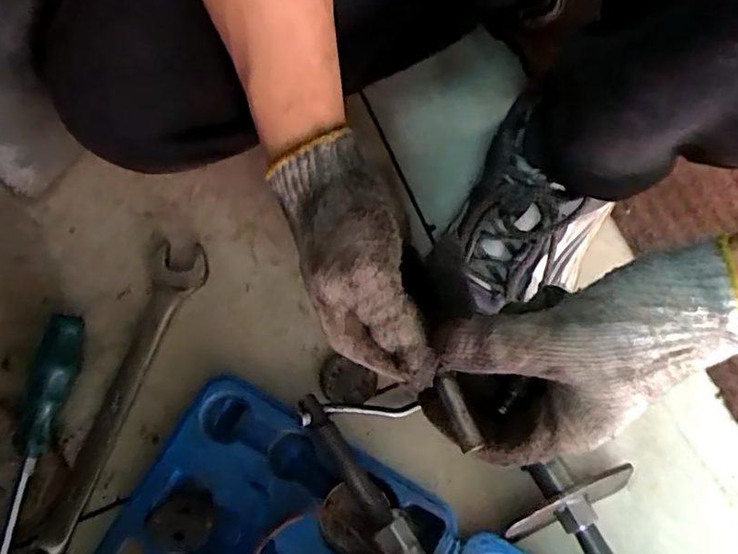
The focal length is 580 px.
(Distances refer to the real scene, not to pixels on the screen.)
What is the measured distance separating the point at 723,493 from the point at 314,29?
1.328ft

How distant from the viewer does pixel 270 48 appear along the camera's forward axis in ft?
0.984

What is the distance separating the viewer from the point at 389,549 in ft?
1.128

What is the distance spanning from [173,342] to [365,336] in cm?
20.0

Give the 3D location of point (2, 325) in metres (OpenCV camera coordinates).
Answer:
(-0.273, 0.036, 0.435)

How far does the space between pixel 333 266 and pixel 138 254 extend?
24.0 cm

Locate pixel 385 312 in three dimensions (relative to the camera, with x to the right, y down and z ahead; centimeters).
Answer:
(0.8, 1.7, 27.8)

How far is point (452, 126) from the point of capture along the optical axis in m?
0.492

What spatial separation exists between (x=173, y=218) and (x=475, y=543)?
12.86 inches

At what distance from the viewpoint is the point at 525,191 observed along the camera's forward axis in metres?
0.359

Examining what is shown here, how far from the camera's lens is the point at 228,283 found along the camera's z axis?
44.9 centimetres

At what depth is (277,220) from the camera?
0.470 metres

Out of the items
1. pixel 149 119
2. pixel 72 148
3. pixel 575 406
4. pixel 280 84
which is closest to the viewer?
pixel 575 406

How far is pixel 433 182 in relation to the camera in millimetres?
480

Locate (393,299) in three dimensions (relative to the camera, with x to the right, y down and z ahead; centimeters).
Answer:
(1.2, 1.1, 27.9)

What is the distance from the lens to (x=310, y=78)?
12.11 inches

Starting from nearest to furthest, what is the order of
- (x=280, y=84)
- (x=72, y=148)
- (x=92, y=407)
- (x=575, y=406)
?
(x=575, y=406), (x=280, y=84), (x=92, y=407), (x=72, y=148)

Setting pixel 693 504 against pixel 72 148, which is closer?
pixel 693 504

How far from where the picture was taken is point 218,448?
1.267 ft

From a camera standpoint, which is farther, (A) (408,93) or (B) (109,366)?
(A) (408,93)

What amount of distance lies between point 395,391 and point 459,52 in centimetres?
29.6

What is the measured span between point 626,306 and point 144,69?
30.2cm

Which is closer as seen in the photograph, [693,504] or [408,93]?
[693,504]
